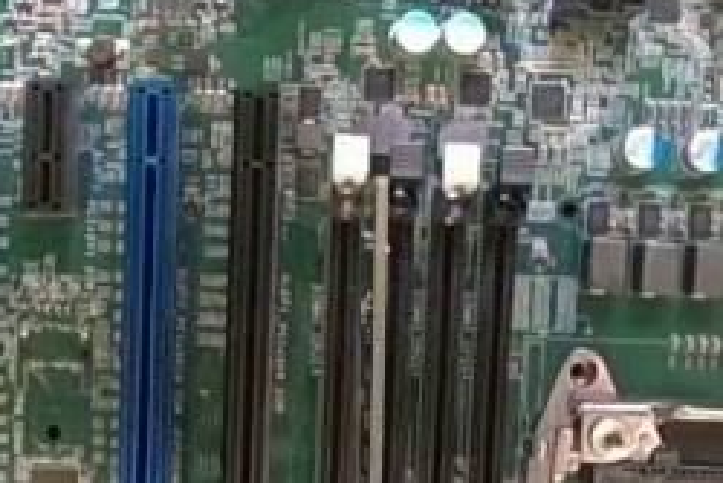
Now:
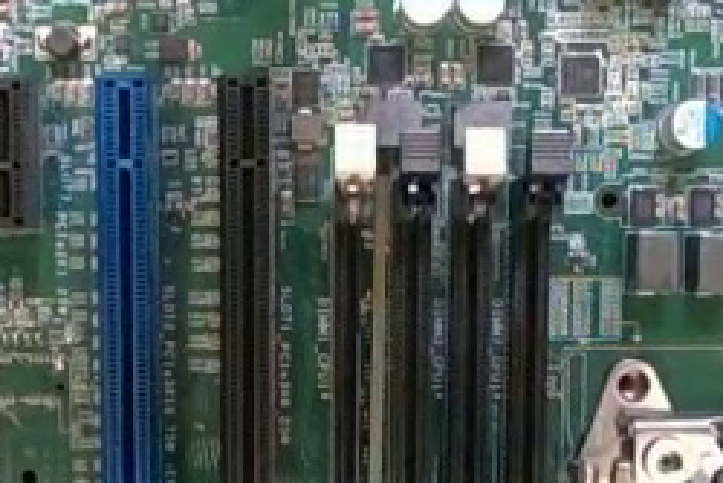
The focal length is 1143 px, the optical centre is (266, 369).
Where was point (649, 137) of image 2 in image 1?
[605, 157]
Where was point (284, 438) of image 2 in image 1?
[279, 406]
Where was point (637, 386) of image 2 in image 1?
[587, 373]
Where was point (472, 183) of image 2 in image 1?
[451, 190]
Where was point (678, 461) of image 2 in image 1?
[619, 439]
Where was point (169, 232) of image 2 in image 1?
[185, 222]
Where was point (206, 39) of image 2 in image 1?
[225, 55]
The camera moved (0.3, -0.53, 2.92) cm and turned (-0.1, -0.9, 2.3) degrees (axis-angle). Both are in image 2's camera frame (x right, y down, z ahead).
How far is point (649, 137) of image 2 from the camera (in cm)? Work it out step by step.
Same point in image 1: (605, 157)
Lens distortion: small
With the camera's turn undone = (605, 157) rotated by (0.1, 0.9, -2.3) degrees = (616, 140)
Parallax in x = 616 - 649 = -33 px
Pixels from centre = 616 - 266 = 350 px
Depth = (focal length * move right - pixels from centre * move ahead) / parallax = (1143 * 0.3 - 350 * 2.92) / (-33) = (342.9 - 1022) / (-33) = -679.1 / (-33) = 20.6 cm
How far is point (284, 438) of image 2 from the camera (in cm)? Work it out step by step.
Same point in image 1: (279, 406)
Lens distortion: small
With the camera's turn undone = (279, 406) rotated by (0.1, 0.9, -2.3) degrees = (298, 403)
Parallax in y = 403 - 438 = -35 px
Pixels from centre = 403 - 369 = 34 px
Depth = (focal length * move down - pixels from centre * move ahead) / parallax = (1143 * (-0.53) - 34 * 2.92) / (-35) = (-605.79 - 99.28) / (-35) = -705.07 / (-35) = 20.1 cm
